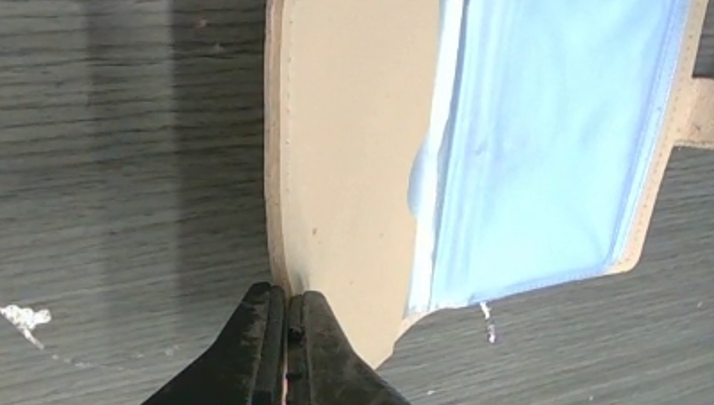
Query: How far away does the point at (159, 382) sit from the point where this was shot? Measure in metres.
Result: Approx. 0.198 metres.
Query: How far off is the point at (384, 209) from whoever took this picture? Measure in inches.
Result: Approx. 6.6 inches.
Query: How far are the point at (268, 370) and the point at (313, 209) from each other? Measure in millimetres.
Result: Approx. 49 millimetres.
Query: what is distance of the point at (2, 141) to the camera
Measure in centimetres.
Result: Approx. 15.3 centimetres.
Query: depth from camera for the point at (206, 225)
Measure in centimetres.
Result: Approx. 18.4 centimetres.
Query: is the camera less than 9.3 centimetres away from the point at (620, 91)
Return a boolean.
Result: False
